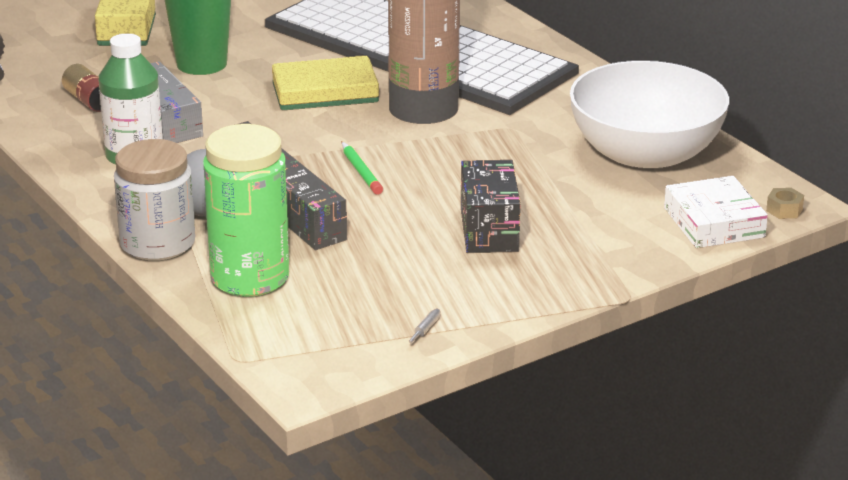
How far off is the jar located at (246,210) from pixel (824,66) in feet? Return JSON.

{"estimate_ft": 2.3}

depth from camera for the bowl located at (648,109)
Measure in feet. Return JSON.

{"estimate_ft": 7.0}

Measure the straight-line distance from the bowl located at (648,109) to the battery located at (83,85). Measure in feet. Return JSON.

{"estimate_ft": 2.0}

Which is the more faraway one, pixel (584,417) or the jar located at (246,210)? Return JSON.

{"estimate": "pixel (584,417)"}

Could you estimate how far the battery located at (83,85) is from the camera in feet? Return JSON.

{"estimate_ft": 7.1}

